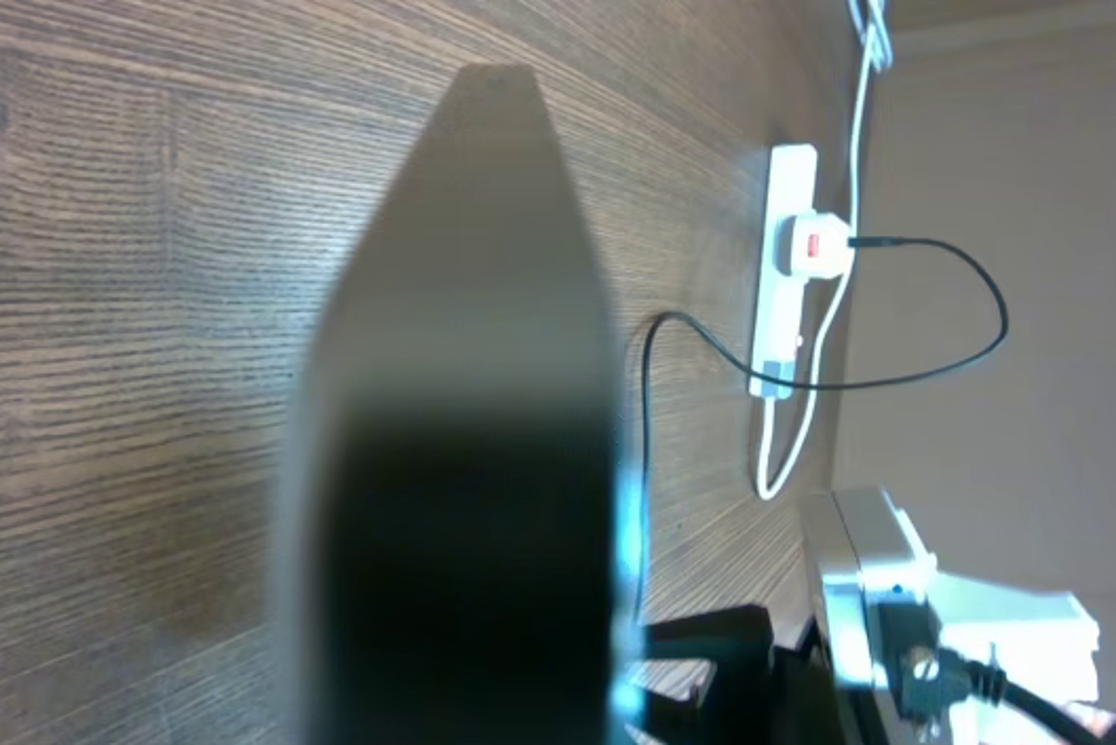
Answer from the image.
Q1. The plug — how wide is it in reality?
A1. approximately 0.043 meters

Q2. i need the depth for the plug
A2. approximately 0.515 meters

